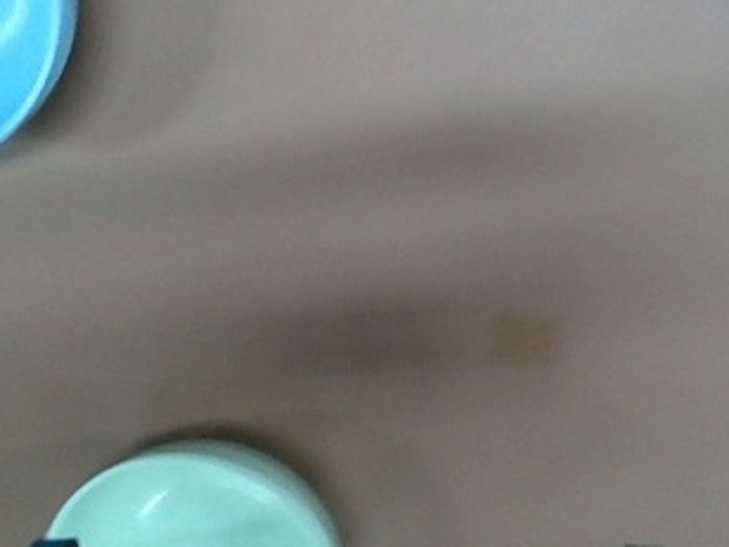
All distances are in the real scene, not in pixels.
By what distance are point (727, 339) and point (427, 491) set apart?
0.505ft

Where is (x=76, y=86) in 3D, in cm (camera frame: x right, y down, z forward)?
(-12.6, -8.3, 40.8)

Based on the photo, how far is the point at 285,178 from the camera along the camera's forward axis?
40.5cm

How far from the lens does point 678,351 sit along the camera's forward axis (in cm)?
39.9

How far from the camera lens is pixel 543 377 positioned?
41.1 cm

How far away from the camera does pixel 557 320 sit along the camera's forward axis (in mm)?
403

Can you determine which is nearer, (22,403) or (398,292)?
(398,292)

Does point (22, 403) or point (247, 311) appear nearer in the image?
point (247, 311)

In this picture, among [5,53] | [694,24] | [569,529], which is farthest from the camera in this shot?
[569,529]

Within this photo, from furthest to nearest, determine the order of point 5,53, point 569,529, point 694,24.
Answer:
point 569,529 > point 5,53 > point 694,24

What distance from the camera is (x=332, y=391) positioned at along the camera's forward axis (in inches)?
16.85

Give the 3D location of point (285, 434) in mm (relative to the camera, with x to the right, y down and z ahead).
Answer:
(-36, 75, 437)

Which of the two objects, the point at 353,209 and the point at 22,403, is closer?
the point at 353,209

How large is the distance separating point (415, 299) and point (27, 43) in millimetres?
199

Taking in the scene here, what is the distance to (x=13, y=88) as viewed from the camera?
1.291ft

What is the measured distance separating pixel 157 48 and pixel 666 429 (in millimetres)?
282

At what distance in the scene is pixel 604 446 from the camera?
415 millimetres

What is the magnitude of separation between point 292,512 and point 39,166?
192mm

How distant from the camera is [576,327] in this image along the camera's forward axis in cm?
40.3

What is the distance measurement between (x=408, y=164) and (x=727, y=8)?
0.481 ft

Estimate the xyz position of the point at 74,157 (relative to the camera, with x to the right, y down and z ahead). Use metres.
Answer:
(-0.129, -0.053, 0.417)

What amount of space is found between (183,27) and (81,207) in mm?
95

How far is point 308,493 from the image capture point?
1.395 feet
